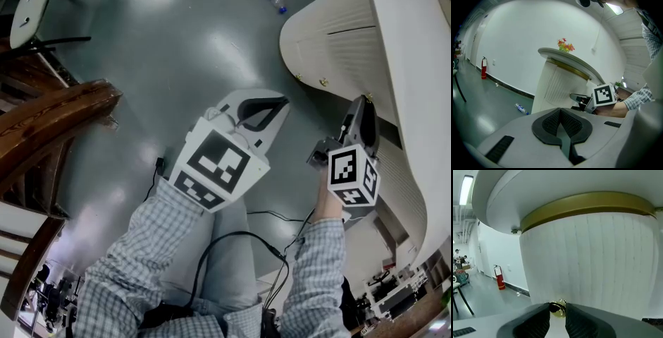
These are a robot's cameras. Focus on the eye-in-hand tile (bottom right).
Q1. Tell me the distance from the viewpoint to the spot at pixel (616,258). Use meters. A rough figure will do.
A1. 0.08 m

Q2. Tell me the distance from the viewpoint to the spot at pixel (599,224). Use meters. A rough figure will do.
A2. 0.08 m

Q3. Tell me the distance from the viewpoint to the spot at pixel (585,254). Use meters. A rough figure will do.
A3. 0.09 m

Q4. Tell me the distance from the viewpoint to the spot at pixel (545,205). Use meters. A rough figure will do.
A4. 0.11 m

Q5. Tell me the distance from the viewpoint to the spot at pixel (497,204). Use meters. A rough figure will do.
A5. 0.09 m

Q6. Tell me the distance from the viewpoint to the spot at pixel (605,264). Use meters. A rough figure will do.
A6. 0.09 m

